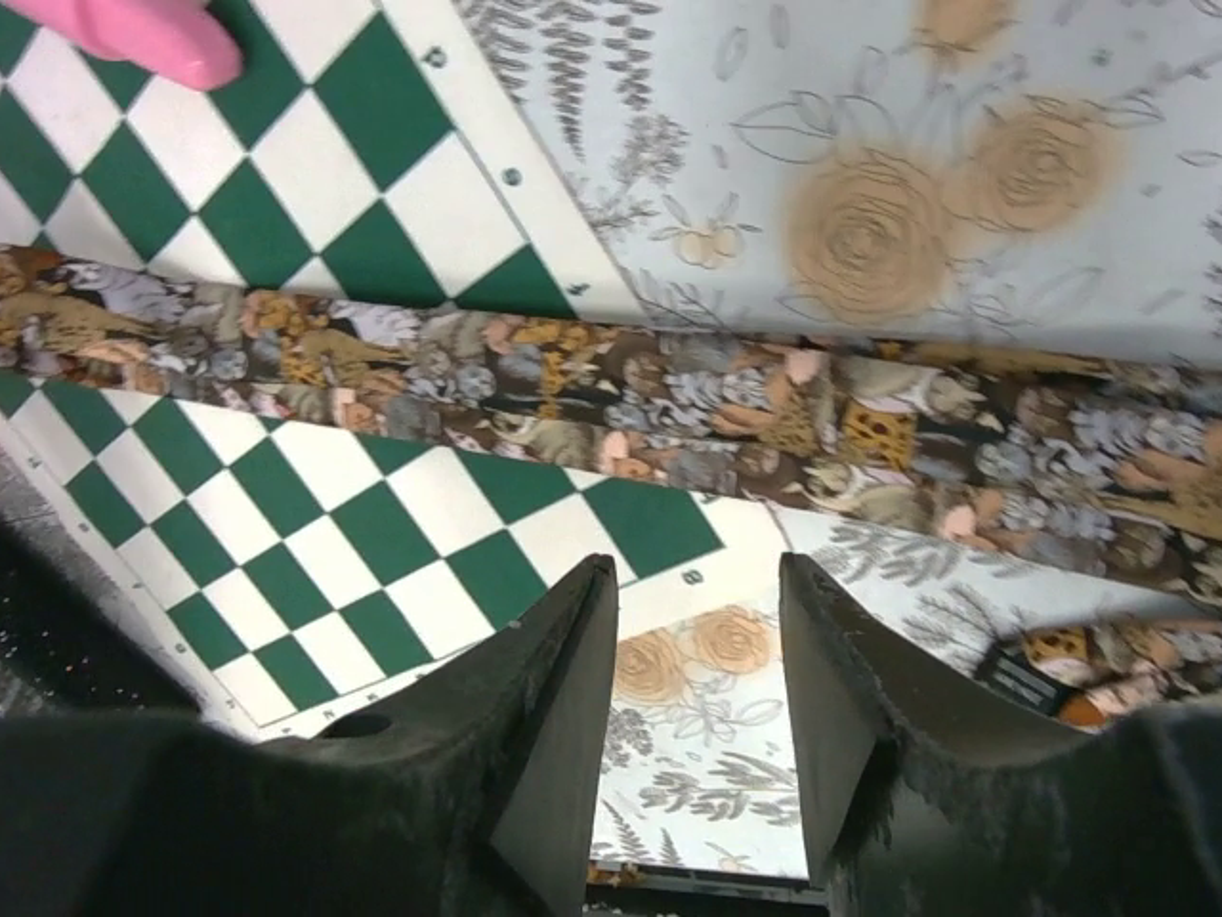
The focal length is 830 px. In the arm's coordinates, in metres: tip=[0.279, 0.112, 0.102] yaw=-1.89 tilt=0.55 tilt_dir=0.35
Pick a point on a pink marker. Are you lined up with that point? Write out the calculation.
Pink marker: pixel (184, 62)
Where the gripper would land: (812, 406)
Error right in the image ≈ -0.183 m
Error up in the image ≈ 0.086 m
Image right, in the arm's axes = (cos(yaw), sin(yaw)) = (cos(-1.89), sin(-1.89)) = (-0.314, -0.949)
Image up, in the arm's axes = (-sin(yaw), cos(yaw)) = (0.949, -0.314)
Move = error right * image right + error up * image up = -0.183 * (-0.314, -0.949) + 0.086 * (0.949, -0.314) = (0.139, 0.147) m
New position = tip + move = (0.279, 0.112) + (0.139, 0.147) = (0.418, 0.259) m
Length of the move = sqrt(0.139^2 + 0.147^2) = 0.202 m
Lined up (within 0.02 m)? 0.202 >= 0.02, so no
